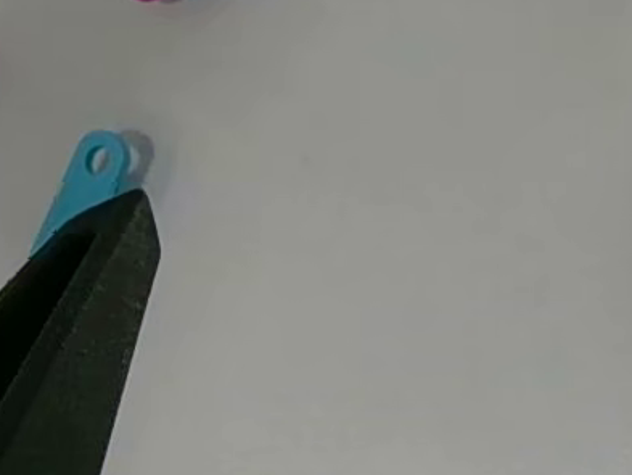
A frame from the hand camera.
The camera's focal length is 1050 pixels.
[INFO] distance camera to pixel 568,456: 0.270 m.
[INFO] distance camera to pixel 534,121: 0.293 m.
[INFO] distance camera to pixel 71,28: 0.381 m.
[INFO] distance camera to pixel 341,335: 0.309 m.
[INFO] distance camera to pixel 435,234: 0.301 m.
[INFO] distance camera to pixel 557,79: 0.293 m.
